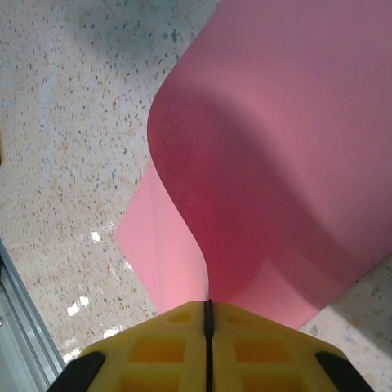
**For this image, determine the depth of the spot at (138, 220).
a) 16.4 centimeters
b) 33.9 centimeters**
a)

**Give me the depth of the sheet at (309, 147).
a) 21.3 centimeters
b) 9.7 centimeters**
b)

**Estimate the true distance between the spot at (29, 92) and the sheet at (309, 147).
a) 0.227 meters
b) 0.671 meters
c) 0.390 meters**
a)

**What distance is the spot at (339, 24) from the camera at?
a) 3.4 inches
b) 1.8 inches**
a)

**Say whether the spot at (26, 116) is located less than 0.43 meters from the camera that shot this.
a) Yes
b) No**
a)

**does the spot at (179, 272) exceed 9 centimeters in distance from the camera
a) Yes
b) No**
a)

